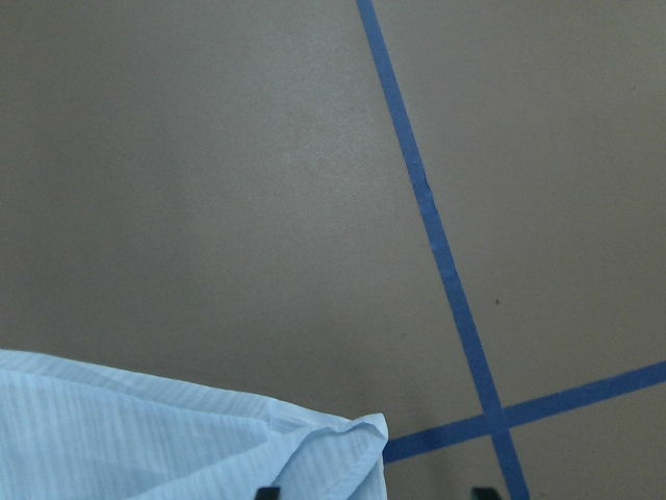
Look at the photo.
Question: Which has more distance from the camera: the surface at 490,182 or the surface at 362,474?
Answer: The surface at 490,182

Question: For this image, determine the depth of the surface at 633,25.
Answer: 31.8cm

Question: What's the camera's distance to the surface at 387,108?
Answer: 28.7cm

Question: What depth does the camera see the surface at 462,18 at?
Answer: 31.0cm

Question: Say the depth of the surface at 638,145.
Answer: 29.2cm

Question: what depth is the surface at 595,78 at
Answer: 30.4cm

